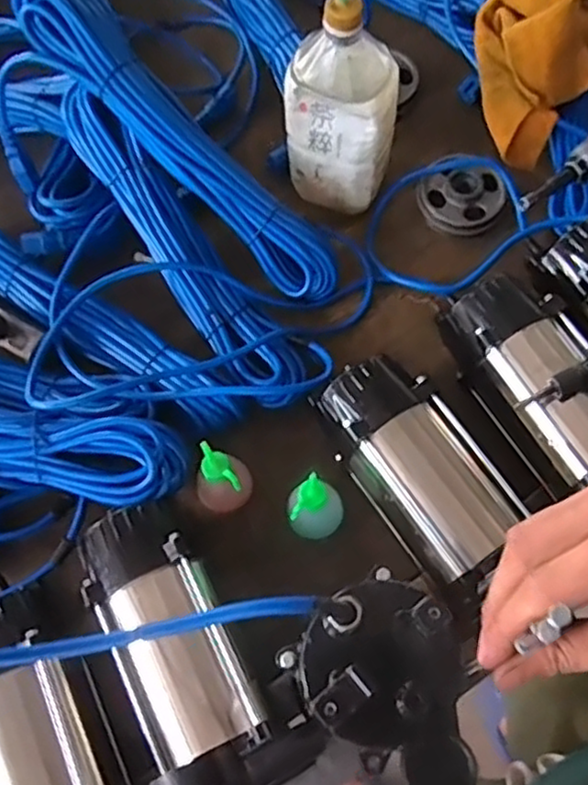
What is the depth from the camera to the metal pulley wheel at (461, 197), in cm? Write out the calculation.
Edge pixels: (416, 201), (507, 201)
Actual size parallel to the image plane ≈ 9.4 cm
Size in pixels = 507 - 416 = 91 px
Focal length ≈ 690 px
Distance = focal length · actual size / size in pixels = 690 · 9.4 / 91 = 71.3 cm
